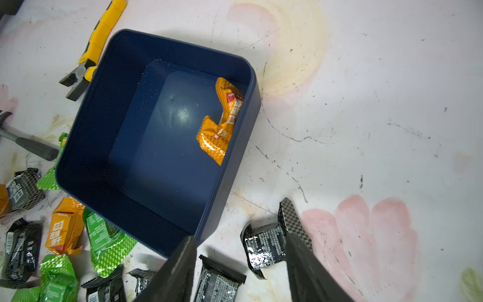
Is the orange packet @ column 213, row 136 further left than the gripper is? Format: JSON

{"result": true}

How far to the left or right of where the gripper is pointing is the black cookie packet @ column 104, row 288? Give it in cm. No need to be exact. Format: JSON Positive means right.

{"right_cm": -16}

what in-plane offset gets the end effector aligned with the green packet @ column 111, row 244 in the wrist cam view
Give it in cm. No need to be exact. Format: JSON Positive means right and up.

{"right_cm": -16, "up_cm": -11}

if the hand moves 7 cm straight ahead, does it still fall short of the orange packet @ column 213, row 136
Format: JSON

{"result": true}

